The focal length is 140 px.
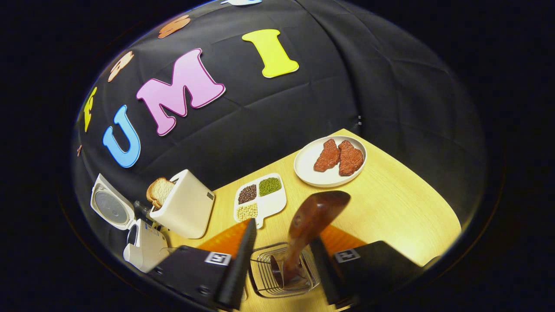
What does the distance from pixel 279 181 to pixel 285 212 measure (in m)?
0.108

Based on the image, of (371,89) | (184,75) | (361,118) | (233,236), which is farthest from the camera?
(361,118)

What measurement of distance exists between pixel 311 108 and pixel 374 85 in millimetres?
374

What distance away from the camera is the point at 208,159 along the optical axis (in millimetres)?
551

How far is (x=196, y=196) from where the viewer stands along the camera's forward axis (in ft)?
1.232

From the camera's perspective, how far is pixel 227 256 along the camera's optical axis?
0.065 m

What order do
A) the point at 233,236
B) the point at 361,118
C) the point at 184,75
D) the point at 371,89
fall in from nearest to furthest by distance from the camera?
the point at 233,236
the point at 184,75
the point at 371,89
the point at 361,118

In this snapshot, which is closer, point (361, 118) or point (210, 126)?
point (210, 126)

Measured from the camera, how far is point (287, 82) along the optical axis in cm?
49.2

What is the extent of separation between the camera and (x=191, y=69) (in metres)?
0.352

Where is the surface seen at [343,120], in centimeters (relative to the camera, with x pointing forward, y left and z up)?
(65.1, -34.2, 23.2)

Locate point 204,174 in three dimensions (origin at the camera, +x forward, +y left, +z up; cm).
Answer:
(57.5, 33.9, -8.2)

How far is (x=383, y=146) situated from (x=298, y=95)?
587 mm

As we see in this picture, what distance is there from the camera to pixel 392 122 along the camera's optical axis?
513mm

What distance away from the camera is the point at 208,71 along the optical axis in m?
0.380

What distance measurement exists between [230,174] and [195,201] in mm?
263

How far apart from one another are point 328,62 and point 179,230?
937 millimetres

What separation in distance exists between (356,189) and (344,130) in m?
0.294

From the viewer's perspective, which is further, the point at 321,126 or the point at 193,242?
the point at 321,126

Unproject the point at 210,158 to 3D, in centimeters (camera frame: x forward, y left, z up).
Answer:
(55.1, 28.9, 0.2)

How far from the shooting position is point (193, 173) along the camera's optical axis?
558 millimetres

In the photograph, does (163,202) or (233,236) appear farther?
(163,202)

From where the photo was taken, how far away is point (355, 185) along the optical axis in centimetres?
26.5
